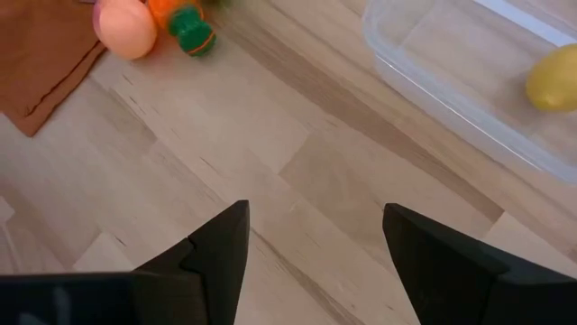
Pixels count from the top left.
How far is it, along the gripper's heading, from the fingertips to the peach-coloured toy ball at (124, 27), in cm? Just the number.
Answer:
16.8
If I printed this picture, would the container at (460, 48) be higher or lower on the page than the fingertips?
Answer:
Higher
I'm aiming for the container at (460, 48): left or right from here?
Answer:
right
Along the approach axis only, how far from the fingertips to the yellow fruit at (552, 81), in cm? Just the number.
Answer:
11.1
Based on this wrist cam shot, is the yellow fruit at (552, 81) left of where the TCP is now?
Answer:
Nope
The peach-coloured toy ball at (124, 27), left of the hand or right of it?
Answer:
left
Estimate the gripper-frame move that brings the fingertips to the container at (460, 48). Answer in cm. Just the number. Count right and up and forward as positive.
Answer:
(13.6, 6.2, 16.7)
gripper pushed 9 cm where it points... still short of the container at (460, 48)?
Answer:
Yep
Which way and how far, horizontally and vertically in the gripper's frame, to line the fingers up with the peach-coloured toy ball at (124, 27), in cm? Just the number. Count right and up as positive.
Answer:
(-14.4, 7.8)
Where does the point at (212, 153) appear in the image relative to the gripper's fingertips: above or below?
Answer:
Above
